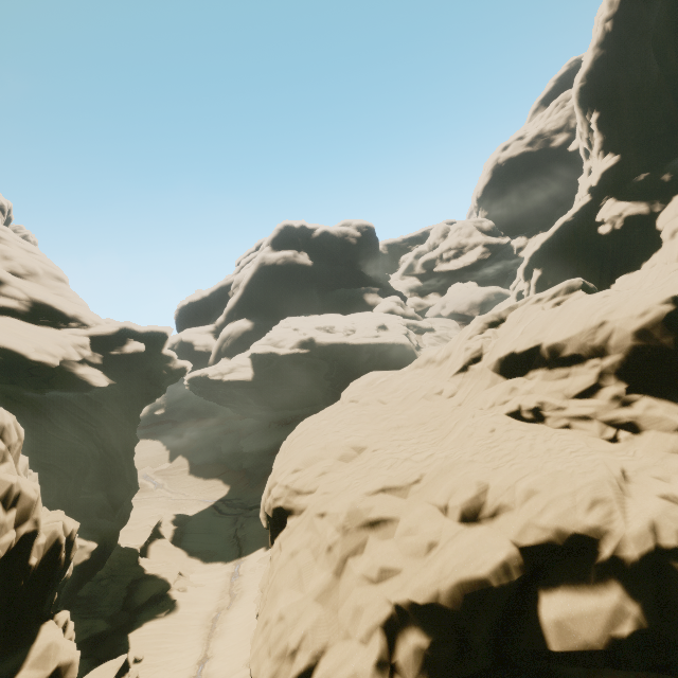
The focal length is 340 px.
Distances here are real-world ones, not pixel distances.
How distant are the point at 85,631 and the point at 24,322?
21.8 metres

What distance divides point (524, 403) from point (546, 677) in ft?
27.8

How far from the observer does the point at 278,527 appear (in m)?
14.0

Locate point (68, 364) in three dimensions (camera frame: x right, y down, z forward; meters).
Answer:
(-19.91, 1.91, 24.94)

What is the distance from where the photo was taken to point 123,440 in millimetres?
28219

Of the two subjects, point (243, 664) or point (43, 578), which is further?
point (243, 664)

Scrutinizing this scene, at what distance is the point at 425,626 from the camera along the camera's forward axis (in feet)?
29.1

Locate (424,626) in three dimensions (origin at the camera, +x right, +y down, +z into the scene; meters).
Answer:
(2.23, 7.54, 8.88)

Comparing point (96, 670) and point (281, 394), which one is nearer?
point (96, 670)

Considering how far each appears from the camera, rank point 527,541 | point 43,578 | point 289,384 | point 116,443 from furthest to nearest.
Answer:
point 289,384, point 116,443, point 43,578, point 527,541

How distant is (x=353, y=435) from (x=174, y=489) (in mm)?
44240

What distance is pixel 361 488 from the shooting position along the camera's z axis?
1260cm

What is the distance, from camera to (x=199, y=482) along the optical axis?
5047cm

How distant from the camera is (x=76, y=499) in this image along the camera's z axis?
71.7 ft

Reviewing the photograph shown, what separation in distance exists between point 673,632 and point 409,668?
19.3 feet

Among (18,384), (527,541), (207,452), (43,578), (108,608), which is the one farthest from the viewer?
(207,452)

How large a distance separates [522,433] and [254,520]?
35.4m

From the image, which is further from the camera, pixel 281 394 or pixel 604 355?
pixel 281 394

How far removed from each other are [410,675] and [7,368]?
27483 mm

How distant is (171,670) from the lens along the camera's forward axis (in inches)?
700

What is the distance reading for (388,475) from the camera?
42.3 ft

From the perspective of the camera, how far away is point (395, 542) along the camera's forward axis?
10.7m

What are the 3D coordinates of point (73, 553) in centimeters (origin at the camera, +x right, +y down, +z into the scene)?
(-1059, 856, 1353)
